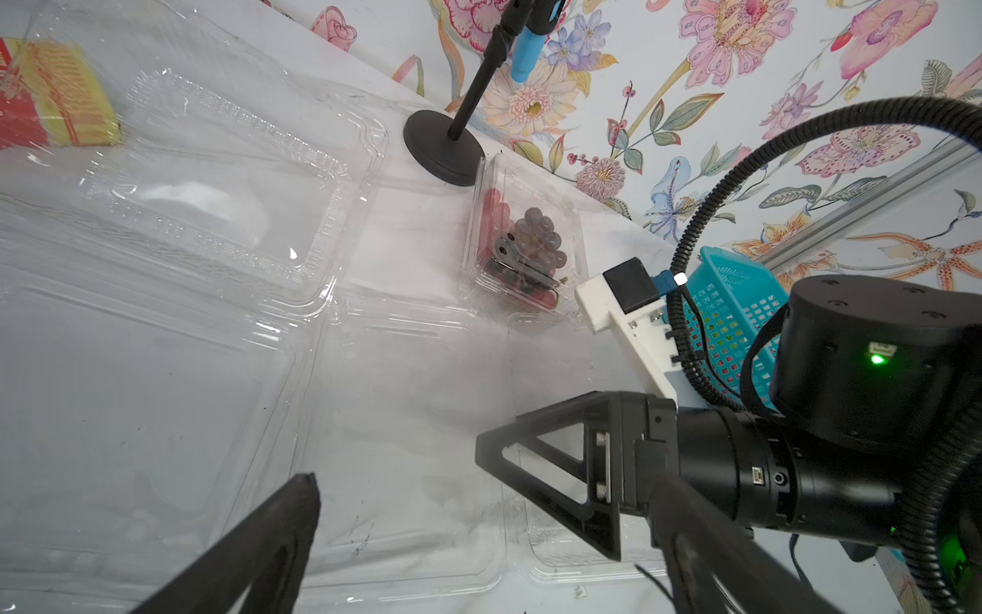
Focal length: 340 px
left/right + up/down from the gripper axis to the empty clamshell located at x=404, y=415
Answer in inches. left: 2.3, down: 3.6
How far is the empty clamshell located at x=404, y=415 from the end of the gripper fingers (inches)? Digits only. 6.4
